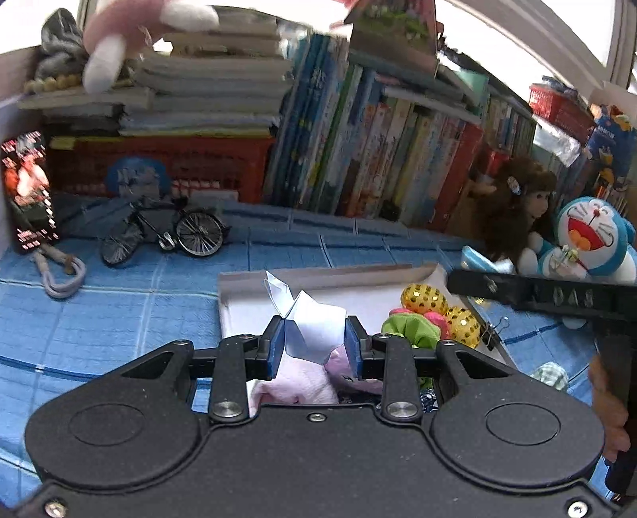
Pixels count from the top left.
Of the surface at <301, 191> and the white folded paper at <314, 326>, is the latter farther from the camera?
No.
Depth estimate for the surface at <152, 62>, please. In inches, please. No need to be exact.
Roughly 10 in from the viewpoint.
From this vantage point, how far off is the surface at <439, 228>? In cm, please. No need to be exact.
It's roughly 57 cm from the lens.
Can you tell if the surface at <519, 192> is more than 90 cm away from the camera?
No.
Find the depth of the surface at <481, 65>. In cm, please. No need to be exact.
Somewhere near 44 cm.
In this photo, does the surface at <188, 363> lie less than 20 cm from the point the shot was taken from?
Yes.
